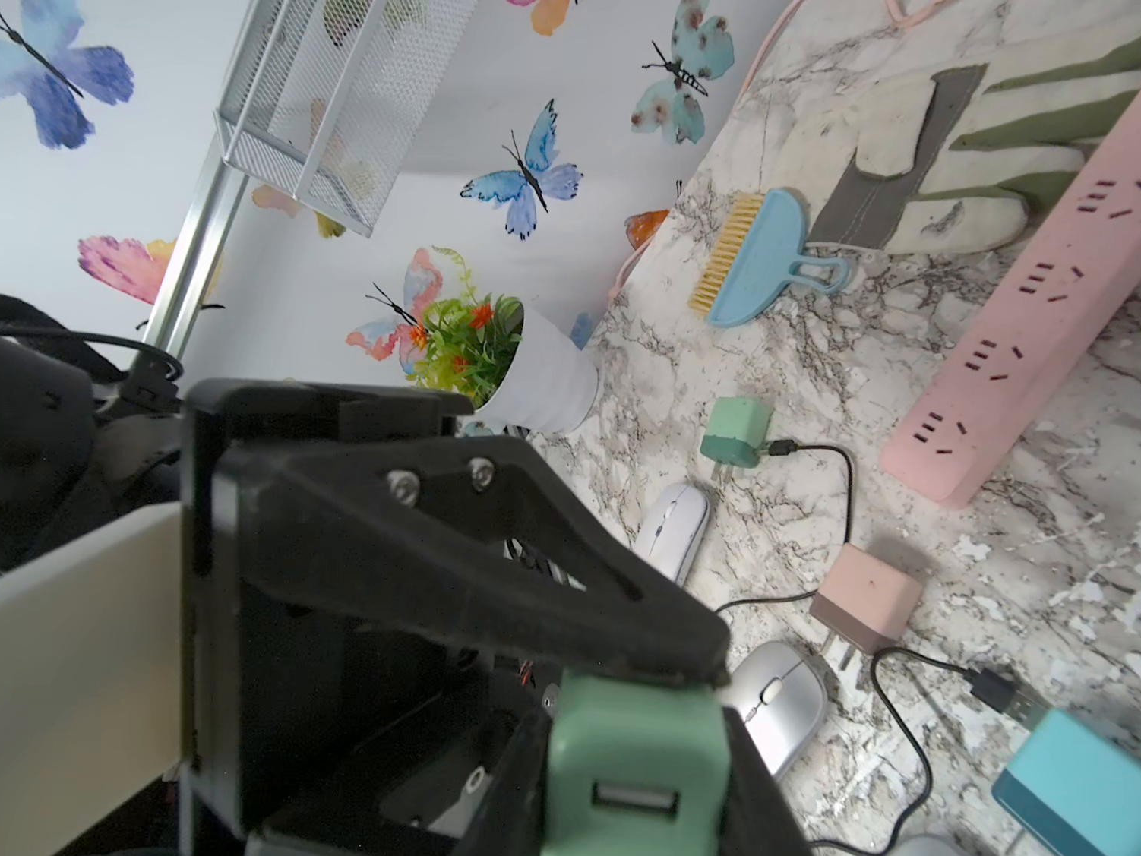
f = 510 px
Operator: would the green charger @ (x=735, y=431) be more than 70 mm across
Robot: no
